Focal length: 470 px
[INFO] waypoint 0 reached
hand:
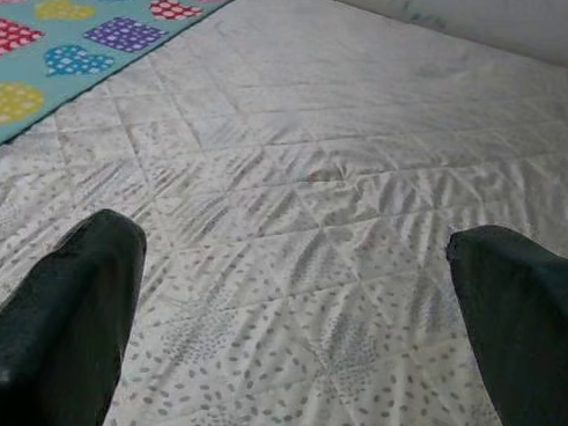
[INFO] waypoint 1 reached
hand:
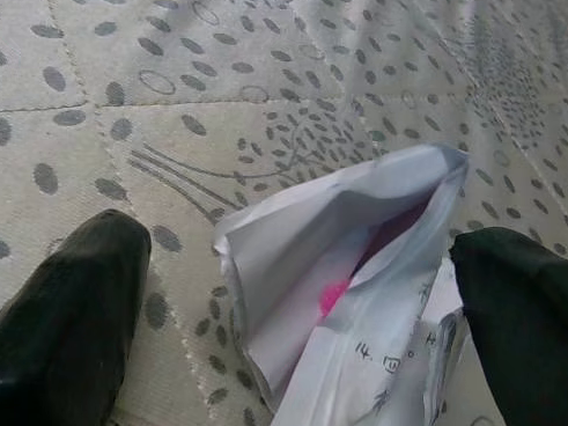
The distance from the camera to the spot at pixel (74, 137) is 12.3 centimetres.
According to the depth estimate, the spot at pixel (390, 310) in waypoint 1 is 10.5 centimetres from the camera.
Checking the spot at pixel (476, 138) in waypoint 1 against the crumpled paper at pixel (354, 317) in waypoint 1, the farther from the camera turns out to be the spot at pixel (476, 138) in waypoint 1.
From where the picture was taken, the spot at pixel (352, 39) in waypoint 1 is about 21.5 centimetres away.
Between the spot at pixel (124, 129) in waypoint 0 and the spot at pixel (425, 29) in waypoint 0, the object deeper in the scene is the spot at pixel (425, 29) in waypoint 0.
